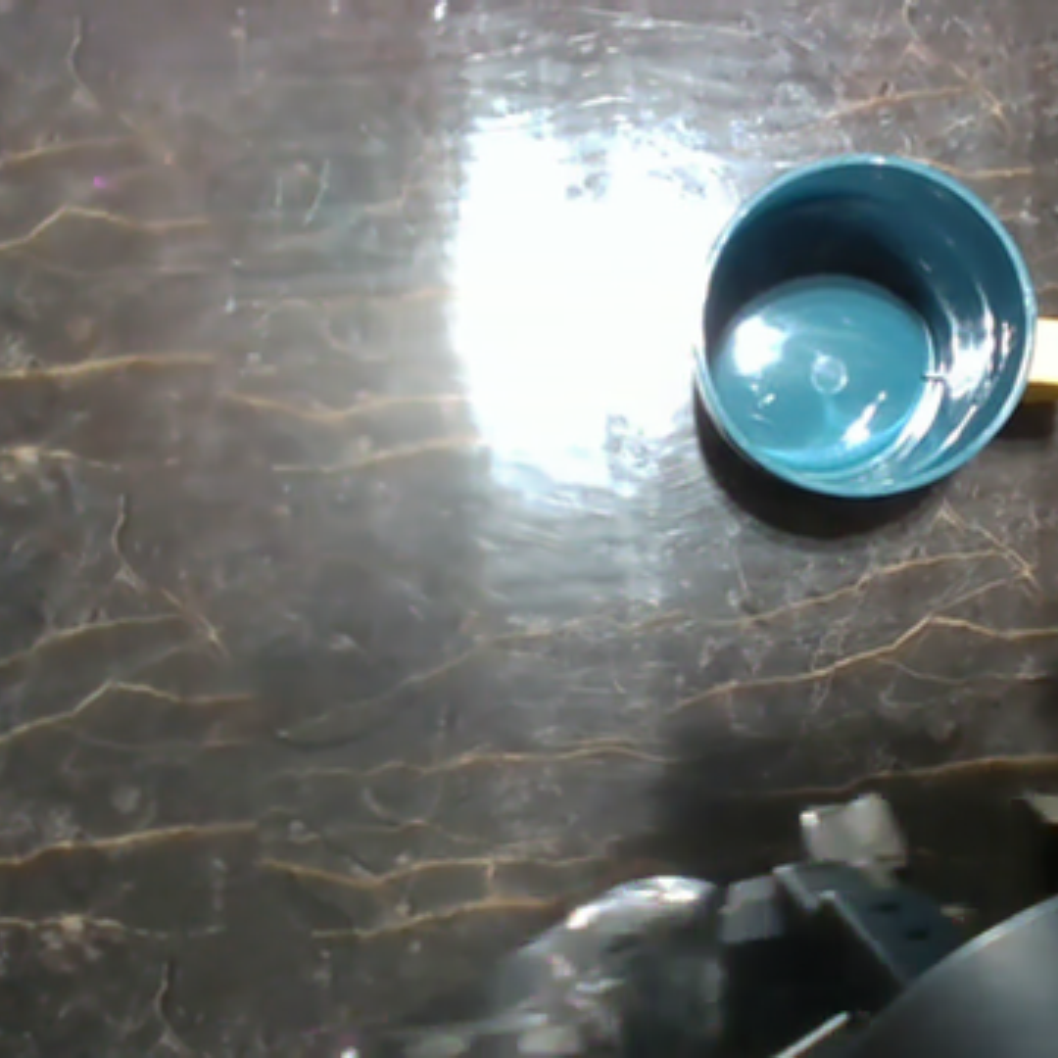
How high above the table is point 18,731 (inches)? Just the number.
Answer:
0.0
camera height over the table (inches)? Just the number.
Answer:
16.6
